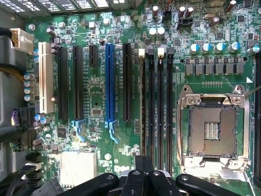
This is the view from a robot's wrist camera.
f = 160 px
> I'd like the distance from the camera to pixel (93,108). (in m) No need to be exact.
It's 0.20 m away.
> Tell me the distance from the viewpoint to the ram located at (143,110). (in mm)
Its depth is about 189 mm.
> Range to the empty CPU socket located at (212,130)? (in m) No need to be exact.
About 0.18 m.
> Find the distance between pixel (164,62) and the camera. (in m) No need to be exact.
Roughly 0.18 m.
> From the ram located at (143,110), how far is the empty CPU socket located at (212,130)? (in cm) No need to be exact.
Around 8 cm.
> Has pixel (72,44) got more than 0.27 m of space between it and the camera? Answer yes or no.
No.
